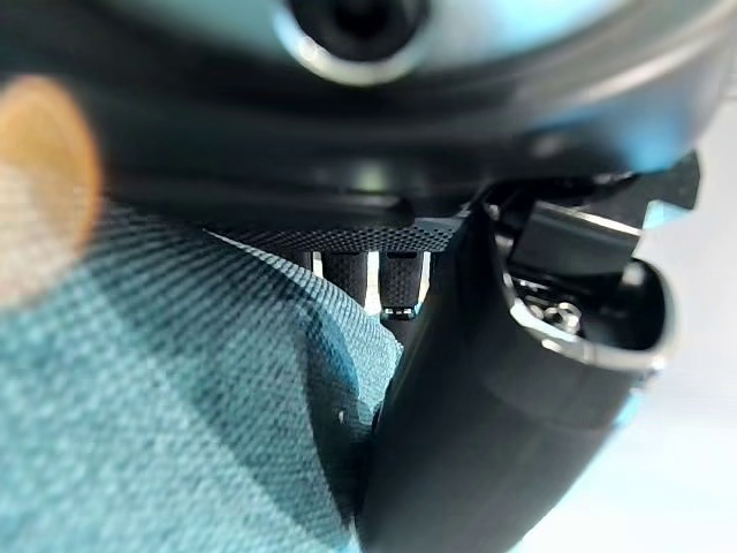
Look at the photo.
What distance separates pixel (x=518, y=356) from the camera?
6.0cm.

What is the depth value of pixel (x=275, y=220)?
7.3cm.

Would you say pixel (x=506, y=125) sits under 9cm away from the camera? True or false?
True.

What distance separates pixel (x=492, y=86) from pixel (x=501, y=283)?
3.1cm.

